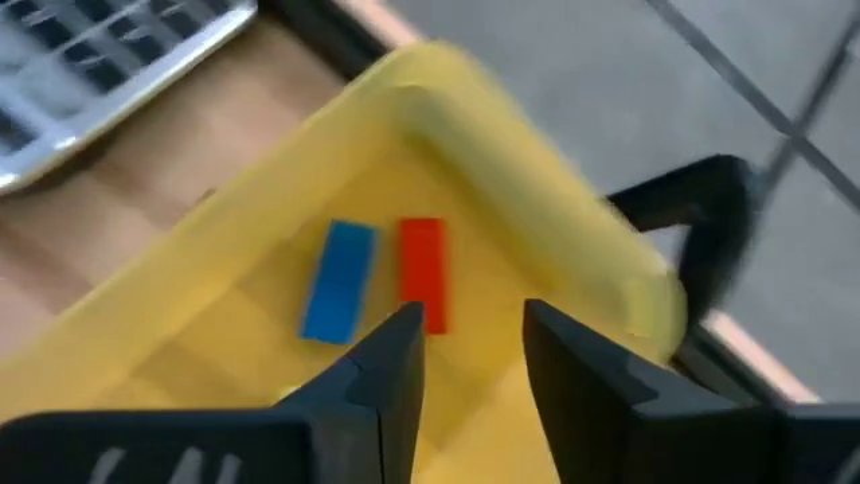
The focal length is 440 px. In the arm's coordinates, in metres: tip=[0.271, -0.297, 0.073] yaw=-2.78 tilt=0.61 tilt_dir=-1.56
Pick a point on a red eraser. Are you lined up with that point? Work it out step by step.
Red eraser: pixel (423, 273)
Spot straight below the gripper: (420, 323)
Error right in the picture ≈ 0.000 m
Error up in the picture ≈ 0.020 m
Picture right, in the arm's axes = (cos(yaw), sin(yaw)) = (cos(-2.78), sin(-2.78)) = (-0.935, -0.354)
Picture up, in the arm's axes = (-sin(yaw), cos(yaw)) = (0.354, -0.935)
Move = error right · picture right + error up · picture up = 0.000 · (-0.935, -0.354) + 0.020 · (0.354, -0.935) = (0.007, -0.019) m
Target = tip + move = (0.271, -0.297) + (0.007, -0.019) = (0.278, -0.316) m
Length of the move = √(0.007² + (-0.019)²) = 0.02025 m
Lined up (within 0.02 m)? 0.02025 ≥ 0.02, so no
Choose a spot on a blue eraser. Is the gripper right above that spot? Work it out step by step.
Blue eraser: pixel (337, 281)
Spot straight below the gripper: (420, 323)
Error right in the picture ≈ -0.034 m
Error up in the picture ≈ 0.016 m
Picture right, in the arm's axes = (cos(yaw), sin(yaw)) = (cos(-2.78), sin(-2.78)) = (-0.935, -0.354)
Picture up, in the arm's axes = (-sin(yaw), cos(yaw)) = (0.354, -0.935)
Move = error right · picture right + error up · picture up = -0.034 · (-0.935, -0.354) + 0.016 · (0.354, -0.935) = (0.037, -0.003) m
Target = tip + move = (0.271, -0.297) + (0.037, -0.003) = (0.308, -0.300) m
Length of the move = √(0.037² + (-0.003)²) = 0.037 m
Lined up (within 0.02 m)? 0.037 ≥ 0.02, so no
